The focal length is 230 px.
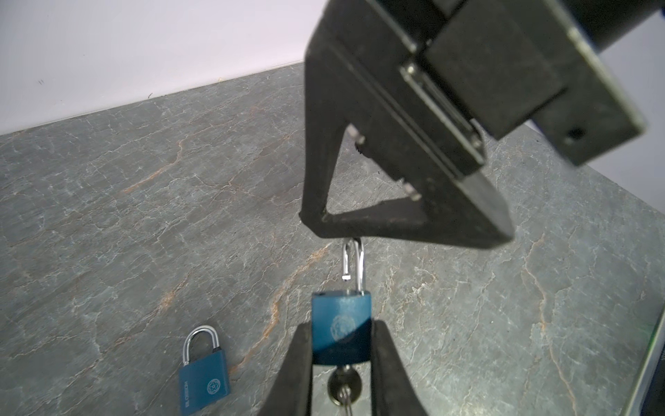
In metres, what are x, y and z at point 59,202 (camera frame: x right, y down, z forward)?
(-0.354, -0.003, 0.298)

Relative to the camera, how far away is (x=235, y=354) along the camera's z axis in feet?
0.745

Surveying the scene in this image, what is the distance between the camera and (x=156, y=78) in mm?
438

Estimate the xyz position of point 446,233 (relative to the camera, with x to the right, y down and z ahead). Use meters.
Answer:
(0.032, 0.008, 0.068)

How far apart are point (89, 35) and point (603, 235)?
83.9 cm

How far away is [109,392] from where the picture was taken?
0.668ft

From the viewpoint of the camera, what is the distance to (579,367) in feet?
0.817

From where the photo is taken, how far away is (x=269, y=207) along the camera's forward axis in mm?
323

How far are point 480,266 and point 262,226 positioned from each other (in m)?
0.289

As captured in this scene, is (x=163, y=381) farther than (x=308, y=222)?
Yes

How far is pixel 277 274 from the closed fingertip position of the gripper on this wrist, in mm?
194

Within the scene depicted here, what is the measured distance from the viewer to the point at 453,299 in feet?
0.909

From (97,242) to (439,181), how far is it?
37.8 cm

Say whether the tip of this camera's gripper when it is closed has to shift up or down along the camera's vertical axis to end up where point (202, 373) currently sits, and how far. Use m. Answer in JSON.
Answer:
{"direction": "down", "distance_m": 0.088}

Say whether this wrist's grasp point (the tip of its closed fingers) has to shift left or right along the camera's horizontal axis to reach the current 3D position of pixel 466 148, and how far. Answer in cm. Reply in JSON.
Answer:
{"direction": "right", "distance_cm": 2.9}

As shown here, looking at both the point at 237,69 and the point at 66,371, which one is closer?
the point at 66,371

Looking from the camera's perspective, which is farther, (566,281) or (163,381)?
(566,281)

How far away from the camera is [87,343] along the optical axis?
0.725 feet

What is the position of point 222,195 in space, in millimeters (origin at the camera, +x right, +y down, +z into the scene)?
(-160, -13, 327)

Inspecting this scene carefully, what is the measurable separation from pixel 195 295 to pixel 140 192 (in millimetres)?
169

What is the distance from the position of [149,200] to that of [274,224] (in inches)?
6.70

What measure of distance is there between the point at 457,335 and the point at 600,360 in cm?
15.9

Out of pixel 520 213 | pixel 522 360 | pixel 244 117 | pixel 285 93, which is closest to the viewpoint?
pixel 522 360

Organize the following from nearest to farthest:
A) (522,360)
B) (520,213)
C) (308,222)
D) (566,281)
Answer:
(308,222) < (522,360) < (566,281) < (520,213)

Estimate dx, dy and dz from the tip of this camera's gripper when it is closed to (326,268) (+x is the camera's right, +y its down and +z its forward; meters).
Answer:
(-0.012, 0.021, 0.189)

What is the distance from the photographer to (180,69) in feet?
1.484

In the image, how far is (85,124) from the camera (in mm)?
377
